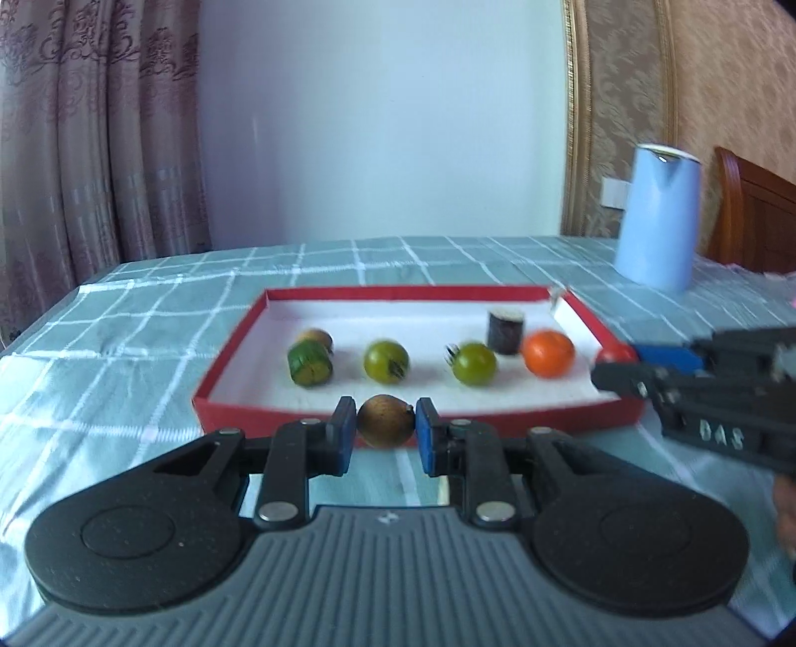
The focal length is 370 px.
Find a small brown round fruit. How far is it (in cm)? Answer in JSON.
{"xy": [384, 419], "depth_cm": 13.4}
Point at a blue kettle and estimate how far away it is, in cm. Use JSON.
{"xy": [657, 229], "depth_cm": 46.4}
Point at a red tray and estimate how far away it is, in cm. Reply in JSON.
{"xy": [239, 344], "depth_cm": 29.5}
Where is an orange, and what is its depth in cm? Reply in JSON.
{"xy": [547, 352], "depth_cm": 27.8}
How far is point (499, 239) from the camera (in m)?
0.70
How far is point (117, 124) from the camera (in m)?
0.70
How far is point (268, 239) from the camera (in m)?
1.26
